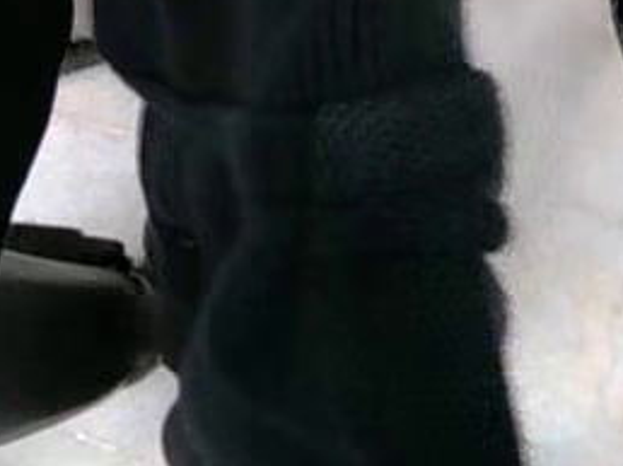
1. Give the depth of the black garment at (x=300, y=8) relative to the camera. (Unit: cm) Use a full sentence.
From the viewpoint of this photo, the black garment at (x=300, y=8) is 7.7 cm away.
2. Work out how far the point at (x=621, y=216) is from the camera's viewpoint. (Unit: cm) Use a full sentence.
From the viewpoint of this photo, the point at (x=621, y=216) is 80.8 cm away.
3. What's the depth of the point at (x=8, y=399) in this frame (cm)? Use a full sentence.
The range from the camera to the point at (x=8, y=399) is 32.9 cm.
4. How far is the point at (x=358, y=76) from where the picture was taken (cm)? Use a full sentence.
In this image, the depth of the point at (x=358, y=76) is roughly 7.7 cm.
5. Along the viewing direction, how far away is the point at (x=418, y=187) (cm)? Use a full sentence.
From the lens, the point at (x=418, y=187) is about 7.6 cm away.
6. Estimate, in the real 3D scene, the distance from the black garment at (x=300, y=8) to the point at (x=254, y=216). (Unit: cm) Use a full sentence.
The segment joining the black garment at (x=300, y=8) and the point at (x=254, y=216) has a length of 1.8 cm.
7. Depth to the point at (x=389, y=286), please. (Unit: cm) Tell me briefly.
The point at (x=389, y=286) sits 7.5 cm from the camera.
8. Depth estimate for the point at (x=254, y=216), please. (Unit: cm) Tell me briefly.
The depth of the point at (x=254, y=216) is 8.4 cm.
